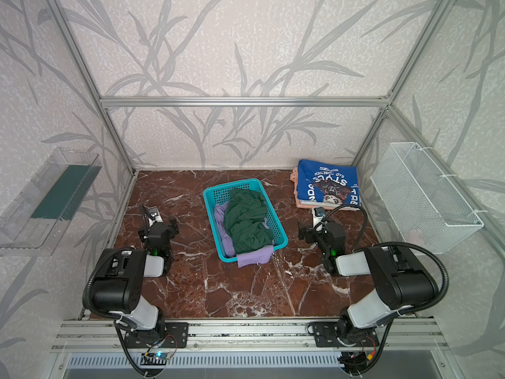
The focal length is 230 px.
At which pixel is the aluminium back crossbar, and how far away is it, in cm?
(363, 102), 96.1 cm
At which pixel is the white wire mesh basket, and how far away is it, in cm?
(428, 220), 78.3 cm
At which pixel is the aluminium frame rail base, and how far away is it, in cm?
(101, 336), 75.9 cm
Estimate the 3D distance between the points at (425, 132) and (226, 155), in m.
0.821
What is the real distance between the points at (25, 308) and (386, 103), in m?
1.435
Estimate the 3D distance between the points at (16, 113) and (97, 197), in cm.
44.4
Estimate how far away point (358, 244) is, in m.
0.710
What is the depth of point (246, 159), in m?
1.244
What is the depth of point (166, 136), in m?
1.126
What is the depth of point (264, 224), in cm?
97.5
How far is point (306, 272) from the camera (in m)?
0.894
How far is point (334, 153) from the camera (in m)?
1.223
